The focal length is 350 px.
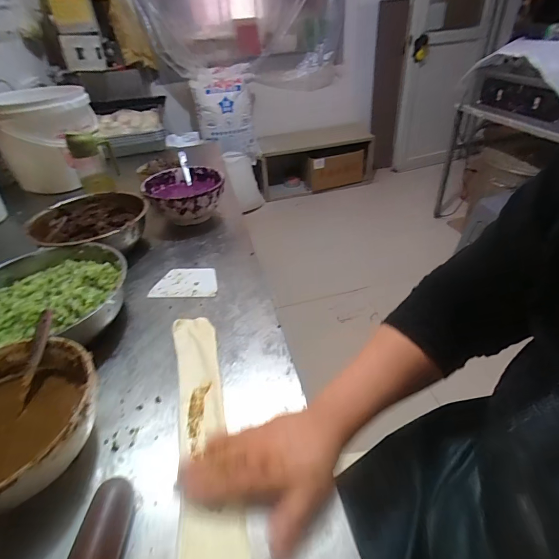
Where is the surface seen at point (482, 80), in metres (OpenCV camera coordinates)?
(1.089, -1.067, 1.822)

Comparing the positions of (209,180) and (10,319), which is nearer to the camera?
(10,319)

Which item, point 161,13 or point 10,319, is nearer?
point 10,319

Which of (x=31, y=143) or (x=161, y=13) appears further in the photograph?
(x=161, y=13)

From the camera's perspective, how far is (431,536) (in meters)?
0.32

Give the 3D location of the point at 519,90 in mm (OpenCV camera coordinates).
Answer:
(1176, -925, 1669)

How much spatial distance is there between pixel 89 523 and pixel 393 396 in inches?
11.76

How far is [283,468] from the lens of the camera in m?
0.31

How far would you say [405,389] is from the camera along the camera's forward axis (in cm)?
34.6

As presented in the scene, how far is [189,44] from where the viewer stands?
93.15 inches

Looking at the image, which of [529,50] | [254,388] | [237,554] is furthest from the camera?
[529,50]

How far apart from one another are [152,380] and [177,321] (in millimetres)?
95

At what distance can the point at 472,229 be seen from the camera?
5.307 ft

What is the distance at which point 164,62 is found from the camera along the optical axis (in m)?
2.23

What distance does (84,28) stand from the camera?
1605mm

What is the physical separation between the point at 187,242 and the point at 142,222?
9.4 cm

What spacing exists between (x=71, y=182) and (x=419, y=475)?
1111mm

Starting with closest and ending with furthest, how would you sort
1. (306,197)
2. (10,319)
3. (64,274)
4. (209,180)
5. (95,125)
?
(10,319) → (64,274) → (209,180) → (95,125) → (306,197)

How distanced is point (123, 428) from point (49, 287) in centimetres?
28.9

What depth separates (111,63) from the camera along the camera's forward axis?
192.3 centimetres

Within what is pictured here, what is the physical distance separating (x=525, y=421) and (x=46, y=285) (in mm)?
633

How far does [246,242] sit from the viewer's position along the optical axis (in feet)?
2.42

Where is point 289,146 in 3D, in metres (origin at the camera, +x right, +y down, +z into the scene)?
(0.082, -1.055, 2.720)
